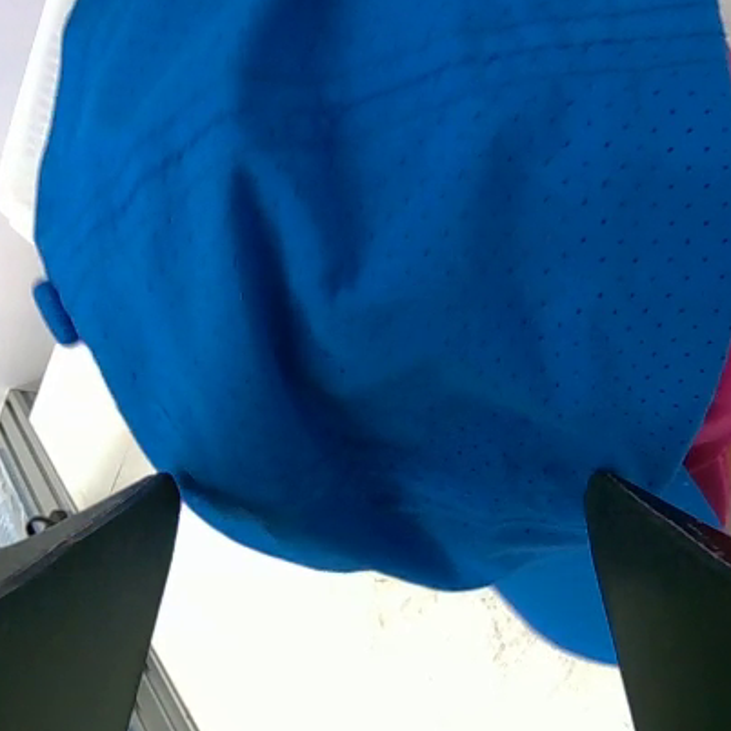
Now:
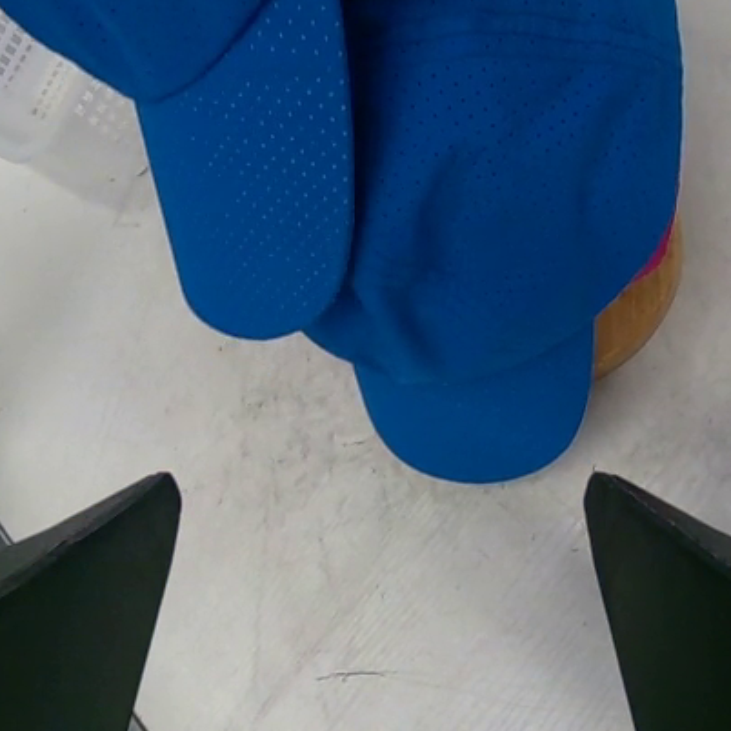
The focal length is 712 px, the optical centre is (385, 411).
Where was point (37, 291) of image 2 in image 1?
hidden
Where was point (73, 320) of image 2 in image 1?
hidden
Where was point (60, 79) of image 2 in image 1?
hidden
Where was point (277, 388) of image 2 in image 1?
hidden
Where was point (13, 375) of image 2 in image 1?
[142, 475]
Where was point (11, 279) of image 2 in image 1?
hidden
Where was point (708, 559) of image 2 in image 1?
on the gripper
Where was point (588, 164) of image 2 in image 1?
[615, 352]
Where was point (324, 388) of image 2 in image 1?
hidden
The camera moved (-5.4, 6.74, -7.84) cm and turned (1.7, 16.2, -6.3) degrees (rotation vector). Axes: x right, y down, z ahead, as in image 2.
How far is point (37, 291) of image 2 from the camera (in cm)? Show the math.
In image 1: hidden, so can't triangulate
Estimated depth ≈ 59.0 cm
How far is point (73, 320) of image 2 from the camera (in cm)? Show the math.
In image 1: hidden, so can't triangulate
Estimated depth ≈ 56.2 cm
